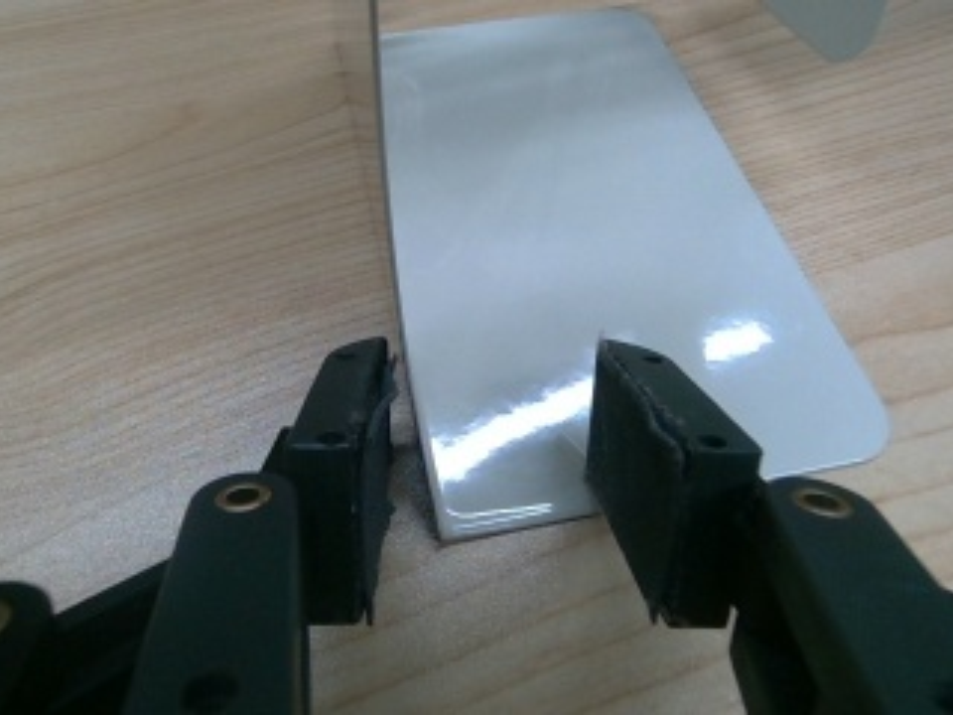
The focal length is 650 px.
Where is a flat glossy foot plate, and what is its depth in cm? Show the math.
Location: (573, 192)
Edges: (396, 292), (771, 219)
Apparent size = √((771 - 396)² + (292 - 219)²) = 382 px
Actual size ≈ 8.5 cm
Depth = focal length × actual size / apparent size = 650 × 8.5 / 382 = 14.5 cm
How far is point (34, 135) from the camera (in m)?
0.150
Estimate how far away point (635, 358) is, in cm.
8.8
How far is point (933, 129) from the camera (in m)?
0.160
